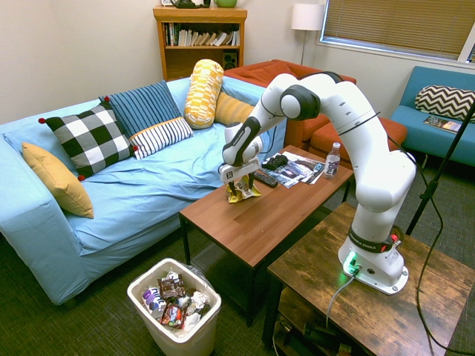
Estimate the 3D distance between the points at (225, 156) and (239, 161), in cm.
6.1
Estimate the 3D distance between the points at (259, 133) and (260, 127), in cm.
3.2
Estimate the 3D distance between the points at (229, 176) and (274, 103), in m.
0.461
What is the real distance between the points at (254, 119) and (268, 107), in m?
0.063
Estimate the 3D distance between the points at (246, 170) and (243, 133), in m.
0.328
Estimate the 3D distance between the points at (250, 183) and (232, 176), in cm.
12.3
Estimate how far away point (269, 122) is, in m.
1.002
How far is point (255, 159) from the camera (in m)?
1.341
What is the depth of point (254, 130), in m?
1.016
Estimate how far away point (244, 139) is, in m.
1.057
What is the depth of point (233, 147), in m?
1.109
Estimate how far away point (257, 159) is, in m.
1.344
